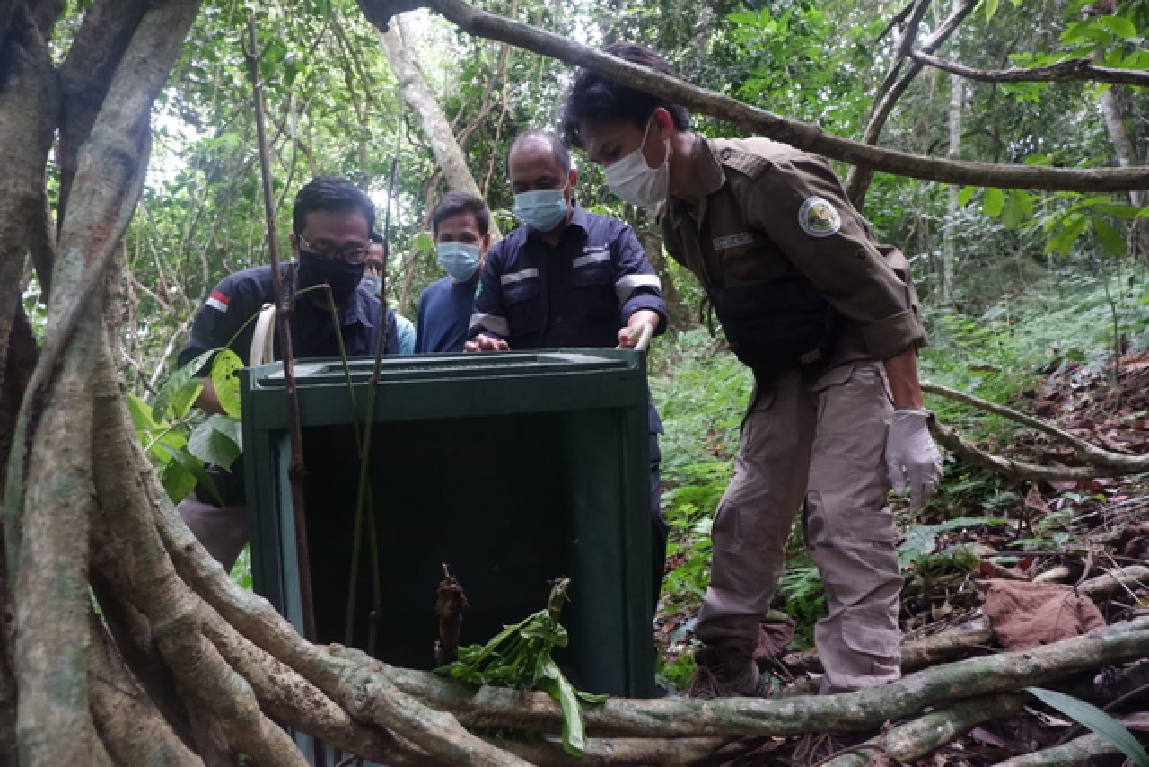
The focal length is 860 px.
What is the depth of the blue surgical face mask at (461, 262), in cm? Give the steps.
Opposite edges: (437, 259), (480, 259)
Physical size ≈ 17.5 cm
Size in the image = 480 - 437 = 43 px
Depth = focal length × physical size / size in the image = 860 × 17.5 / 43 = 350.0 cm
